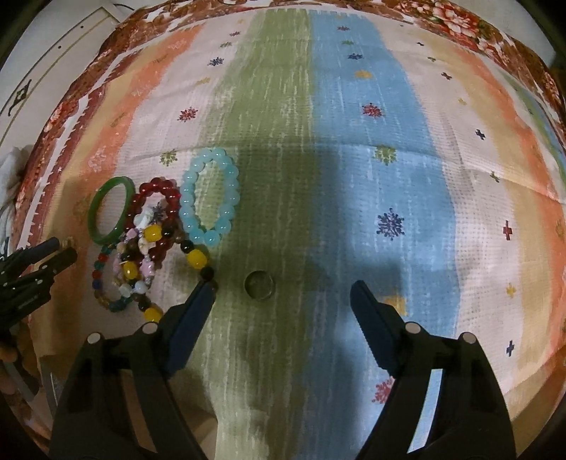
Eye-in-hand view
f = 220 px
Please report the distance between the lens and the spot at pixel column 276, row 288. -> approx. 13.7 cm
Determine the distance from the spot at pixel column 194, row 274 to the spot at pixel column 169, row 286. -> approx. 2.4 cm
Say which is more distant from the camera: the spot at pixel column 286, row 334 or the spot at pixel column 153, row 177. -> the spot at pixel column 153, row 177
